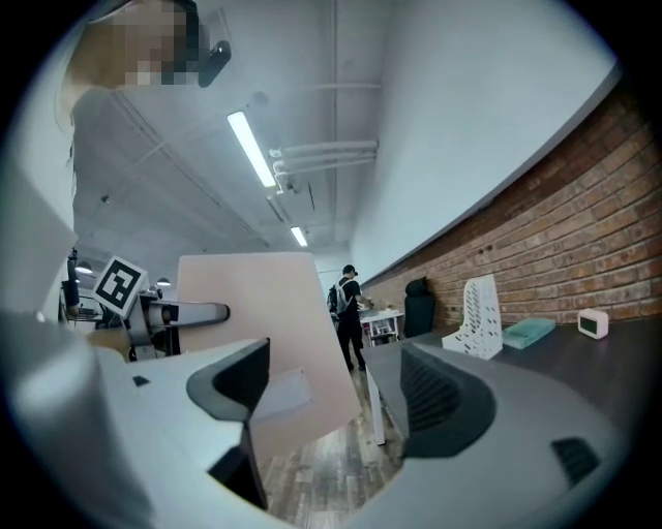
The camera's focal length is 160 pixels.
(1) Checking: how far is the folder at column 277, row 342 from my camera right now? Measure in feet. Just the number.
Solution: 0.7
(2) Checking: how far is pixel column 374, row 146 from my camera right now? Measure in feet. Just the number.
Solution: 5.4
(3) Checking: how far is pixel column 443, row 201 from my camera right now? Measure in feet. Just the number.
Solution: 2.8
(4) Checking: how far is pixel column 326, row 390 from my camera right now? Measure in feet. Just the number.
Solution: 0.7
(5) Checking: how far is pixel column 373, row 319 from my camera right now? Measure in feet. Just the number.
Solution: 6.6
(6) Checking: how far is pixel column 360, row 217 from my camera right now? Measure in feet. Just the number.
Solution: 10.5
